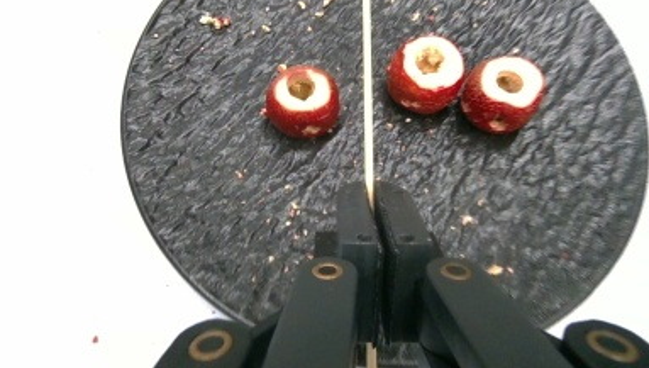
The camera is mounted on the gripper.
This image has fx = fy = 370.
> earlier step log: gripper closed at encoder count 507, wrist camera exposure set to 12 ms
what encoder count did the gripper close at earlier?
encoder count 507
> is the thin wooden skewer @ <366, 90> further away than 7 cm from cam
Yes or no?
Yes.
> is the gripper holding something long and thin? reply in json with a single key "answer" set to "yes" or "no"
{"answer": "yes"}
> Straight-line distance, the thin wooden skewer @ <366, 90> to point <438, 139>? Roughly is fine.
4 cm.
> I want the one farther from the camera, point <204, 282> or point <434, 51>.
Point <434, 51>.
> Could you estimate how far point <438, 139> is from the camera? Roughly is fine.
16 cm.
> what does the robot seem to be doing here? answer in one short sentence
it seems to be using a thin stick to skewer the red fruit-like pieces.
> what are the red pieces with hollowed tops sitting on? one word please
plate
